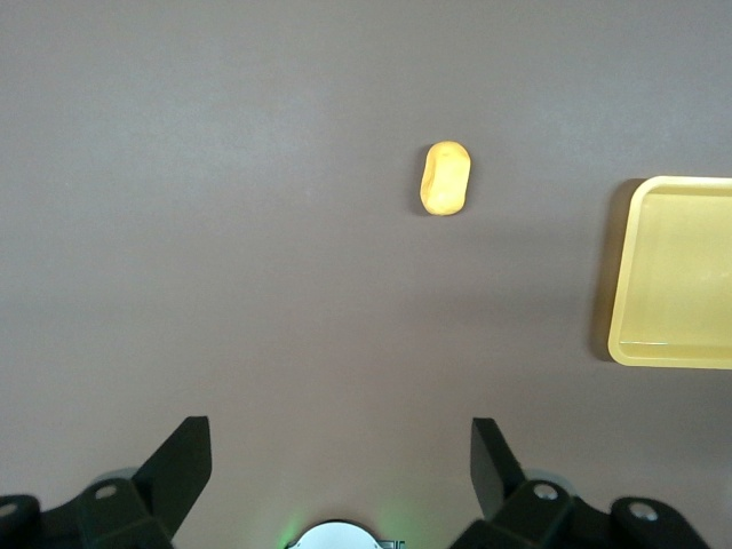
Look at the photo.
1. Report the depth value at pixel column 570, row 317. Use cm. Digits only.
61.4
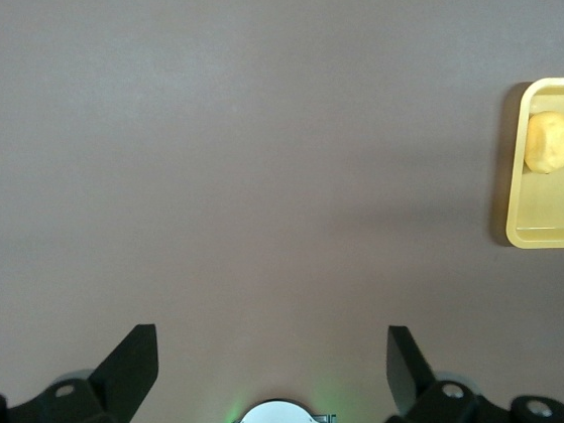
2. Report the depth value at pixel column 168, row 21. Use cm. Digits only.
55.1
